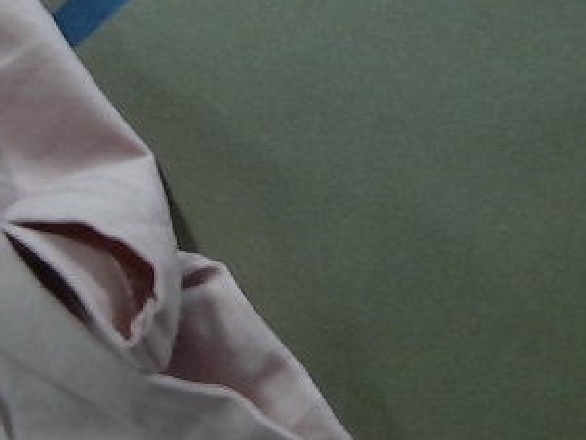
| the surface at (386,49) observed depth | 6.8 in |
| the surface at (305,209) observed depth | 6.8 in |
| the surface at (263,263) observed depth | 6.9 in |
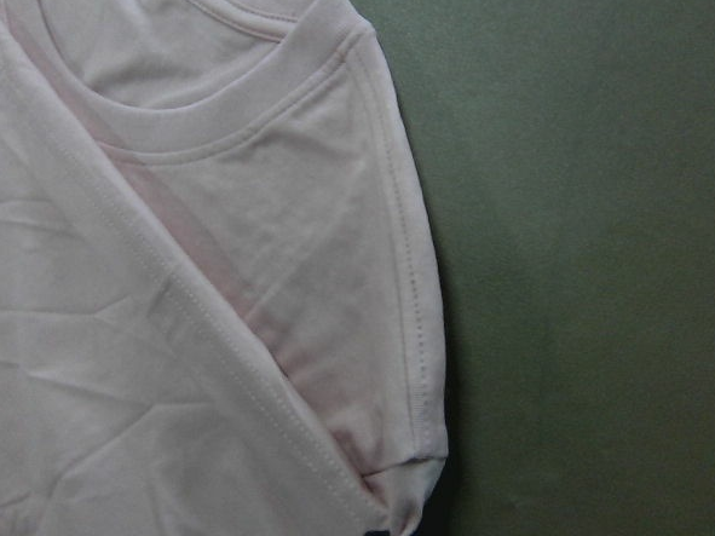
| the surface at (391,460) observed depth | 6.6 in |
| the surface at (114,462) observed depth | 7.7 in |
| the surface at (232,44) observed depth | 7.8 in |
